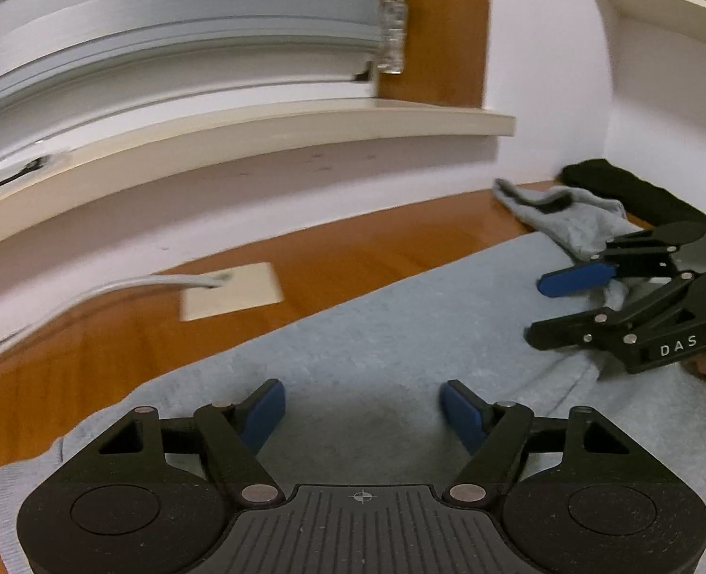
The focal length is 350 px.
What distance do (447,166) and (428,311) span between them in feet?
0.810

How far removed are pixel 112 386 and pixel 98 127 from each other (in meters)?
0.236

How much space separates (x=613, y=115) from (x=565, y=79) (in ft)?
0.977

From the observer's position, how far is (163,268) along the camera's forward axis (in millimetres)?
254

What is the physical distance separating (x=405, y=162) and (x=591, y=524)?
352 millimetres

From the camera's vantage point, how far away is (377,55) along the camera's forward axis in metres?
0.357

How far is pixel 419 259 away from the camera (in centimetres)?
26.9

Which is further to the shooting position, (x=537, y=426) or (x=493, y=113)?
(x=493, y=113)

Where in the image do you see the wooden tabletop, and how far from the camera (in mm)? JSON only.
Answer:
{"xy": [119, 349], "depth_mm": 183}

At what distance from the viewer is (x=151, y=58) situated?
0.733 ft

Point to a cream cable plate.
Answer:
(233, 292)

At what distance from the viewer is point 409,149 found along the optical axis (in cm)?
34.5

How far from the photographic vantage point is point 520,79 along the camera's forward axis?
1.296 ft

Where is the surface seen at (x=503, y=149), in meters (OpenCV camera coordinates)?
(0.206, -0.192, 0.432)

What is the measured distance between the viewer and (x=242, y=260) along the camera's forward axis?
0.878 feet

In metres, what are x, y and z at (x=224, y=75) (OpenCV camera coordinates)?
(-0.126, -0.208, 0.286)

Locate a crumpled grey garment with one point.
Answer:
[569, 211]

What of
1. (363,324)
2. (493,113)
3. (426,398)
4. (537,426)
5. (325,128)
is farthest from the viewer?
(493,113)

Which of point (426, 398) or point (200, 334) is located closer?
point (426, 398)

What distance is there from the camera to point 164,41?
0.695ft

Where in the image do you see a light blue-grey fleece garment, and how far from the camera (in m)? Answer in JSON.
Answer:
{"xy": [356, 320], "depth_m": 0.197}
